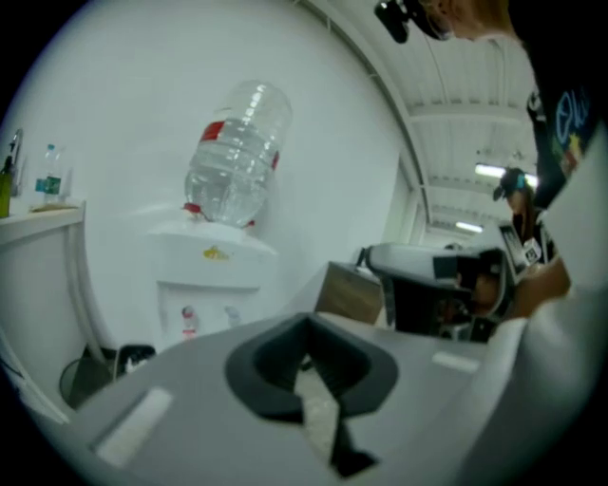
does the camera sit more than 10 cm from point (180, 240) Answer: Yes.
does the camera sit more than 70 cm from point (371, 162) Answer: Yes.
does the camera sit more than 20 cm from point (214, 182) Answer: Yes.
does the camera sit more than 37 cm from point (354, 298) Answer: Yes.
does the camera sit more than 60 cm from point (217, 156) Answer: No.
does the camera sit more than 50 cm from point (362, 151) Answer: Yes.
